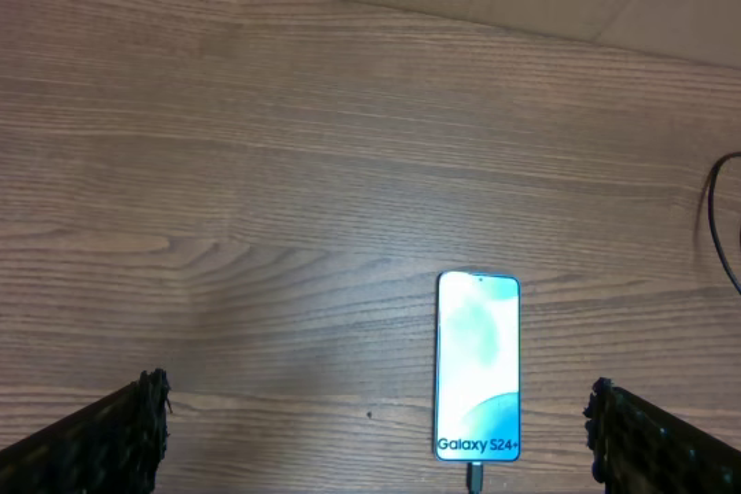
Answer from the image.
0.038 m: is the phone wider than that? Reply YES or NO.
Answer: YES.
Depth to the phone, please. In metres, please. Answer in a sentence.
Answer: The image puts the phone at a depth of 0.372 m.
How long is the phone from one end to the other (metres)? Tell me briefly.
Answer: The longest visible dimension of the phone is 0.156 m.
